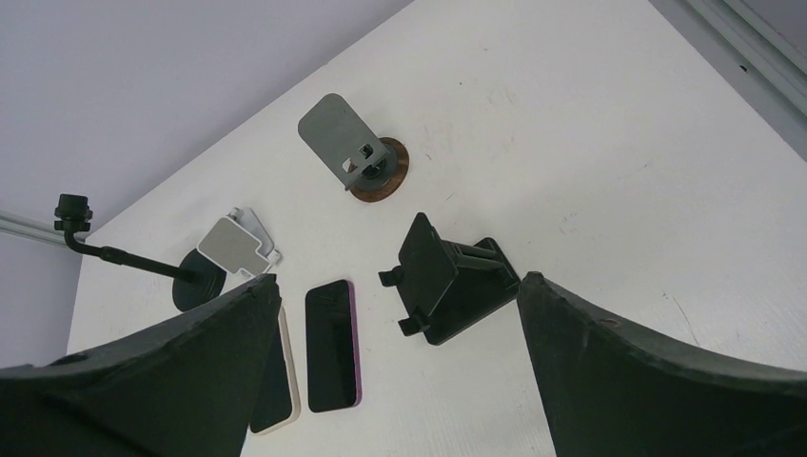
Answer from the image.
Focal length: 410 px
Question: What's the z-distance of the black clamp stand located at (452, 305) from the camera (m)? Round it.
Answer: In this image, the depth of the black clamp stand located at (452, 305) is roughly 0.42 metres.

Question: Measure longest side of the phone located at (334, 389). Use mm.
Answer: The object referred to as the phone located at (334, 389) is roughly 146 millimetres long.

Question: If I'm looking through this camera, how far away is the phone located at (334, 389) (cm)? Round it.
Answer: Seen from the camera, the phone located at (334, 389) lies at a depth of 46 centimetres.

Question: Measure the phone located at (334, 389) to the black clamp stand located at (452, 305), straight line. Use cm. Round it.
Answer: distance from the phone located at (334, 389) to the black clamp stand located at (452, 305) is roughly 17 centimetres

